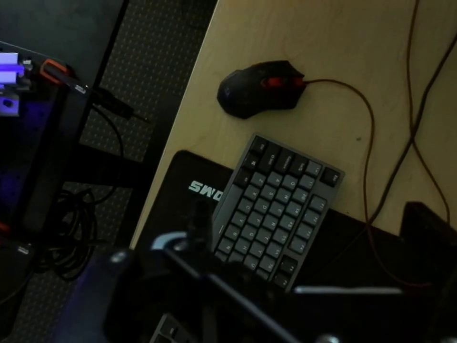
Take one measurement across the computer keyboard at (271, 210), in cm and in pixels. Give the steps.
Actual size ≈ 13.1 cm
Endpoints: (225, 189), (317, 232)
Size in pixels = √((317 − 225)² + (232 − 189)²) = 102 px
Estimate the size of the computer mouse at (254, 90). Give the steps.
Actual size ≈ 11.8 cm
Endpoints: (217, 98), (302, 80)
Size in pixels = √((302 − 217)² + (98 − 80)²) = 87 px
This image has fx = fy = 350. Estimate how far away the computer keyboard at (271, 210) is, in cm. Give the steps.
Depth = focal length × actual size ÷ size in pixels = 350 × 13.1 ÷ 102 = 45.0 cm
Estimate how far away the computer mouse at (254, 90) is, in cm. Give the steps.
Depth = focal length × actual size ÷ size in pixels = 350 × 11.8 ÷ 87 = 47.5 cm
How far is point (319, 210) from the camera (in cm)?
43.5
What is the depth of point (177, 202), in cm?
48.9
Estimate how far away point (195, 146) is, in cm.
49.7
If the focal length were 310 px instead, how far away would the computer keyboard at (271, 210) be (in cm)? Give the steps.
Depth = focal length × actual size ÷ size in pixels = 310 × 13.1 ÷ 102 = 39.8 cm
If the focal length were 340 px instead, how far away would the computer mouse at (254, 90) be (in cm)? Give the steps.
Depth = focal length × actual size ÷ size in pixels = 340 × 11.8 ÷ 87 = 46.1 cm
